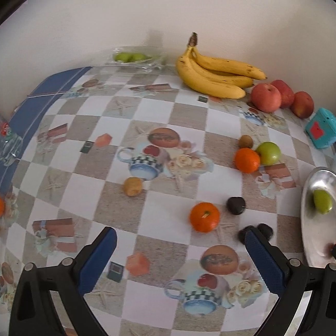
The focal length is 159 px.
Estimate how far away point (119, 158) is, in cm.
22.9
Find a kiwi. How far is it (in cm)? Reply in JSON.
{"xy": [133, 187], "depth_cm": 19.1}
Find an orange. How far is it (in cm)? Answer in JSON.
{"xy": [205, 216], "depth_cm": 17.4}
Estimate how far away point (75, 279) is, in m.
0.053
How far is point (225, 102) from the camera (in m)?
0.302
